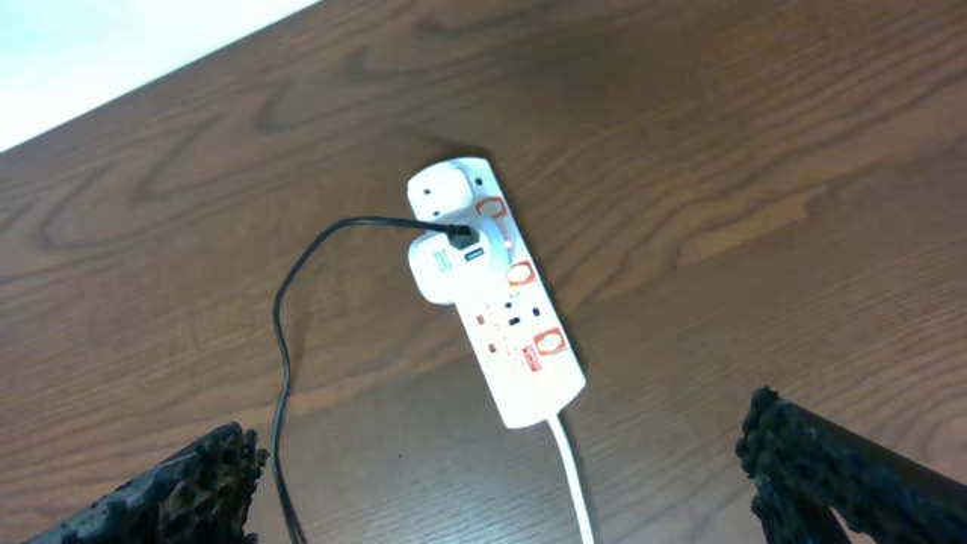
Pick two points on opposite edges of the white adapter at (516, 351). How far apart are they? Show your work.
Actual span: about 6.7 cm
Opposite edges: (480, 368), (564, 329)
Span in the image = sqrt((564 - 480)^2 + (368 - 329)^2) = 93 px
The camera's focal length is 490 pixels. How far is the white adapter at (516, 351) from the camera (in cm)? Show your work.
Depth = focal length * actual span / span in the image = 490 * 6.7 / 93 = 35.3 cm
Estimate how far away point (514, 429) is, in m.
0.37
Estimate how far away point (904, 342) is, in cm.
34.0
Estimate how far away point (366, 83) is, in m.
0.43
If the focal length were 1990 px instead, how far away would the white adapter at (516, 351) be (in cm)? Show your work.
Depth = focal length * actual span / span in the image = 1990 * 6.7 / 93 = 143.4 cm
